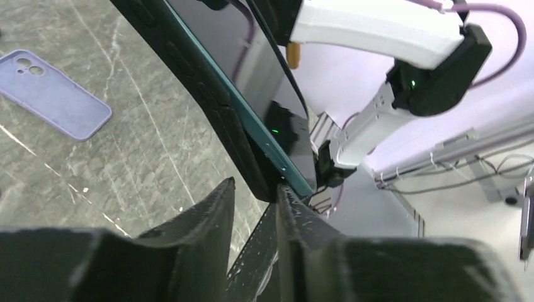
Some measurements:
- the lilac case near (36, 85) camera range: 39.5 centimetres
- the lilac case offset left or right of the fingertips: 33.5 centimetres to the left
